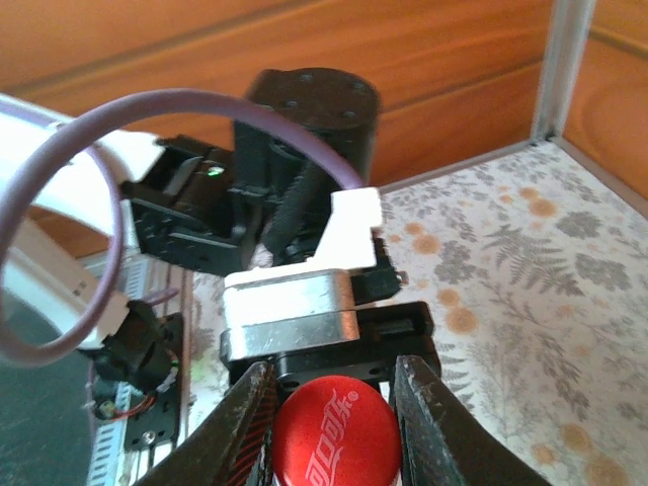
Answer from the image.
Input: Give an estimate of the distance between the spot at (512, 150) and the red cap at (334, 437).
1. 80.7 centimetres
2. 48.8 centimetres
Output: 1.
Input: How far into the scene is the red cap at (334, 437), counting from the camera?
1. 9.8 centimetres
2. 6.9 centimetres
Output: 2.
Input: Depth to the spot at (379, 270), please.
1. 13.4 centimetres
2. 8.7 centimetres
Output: 1.
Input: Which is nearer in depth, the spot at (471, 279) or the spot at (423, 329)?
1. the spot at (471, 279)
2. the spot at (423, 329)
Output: 2.
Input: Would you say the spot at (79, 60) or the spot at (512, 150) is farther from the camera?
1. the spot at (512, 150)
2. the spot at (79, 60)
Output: 1.
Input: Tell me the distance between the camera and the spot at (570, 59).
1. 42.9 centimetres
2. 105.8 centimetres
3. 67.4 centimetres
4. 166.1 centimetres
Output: 3.
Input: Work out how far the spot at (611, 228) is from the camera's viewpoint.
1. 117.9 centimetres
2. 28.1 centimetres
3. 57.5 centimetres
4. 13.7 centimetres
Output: 3.
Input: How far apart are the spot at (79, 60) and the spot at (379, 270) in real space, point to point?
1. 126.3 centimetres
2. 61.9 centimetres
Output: 2.
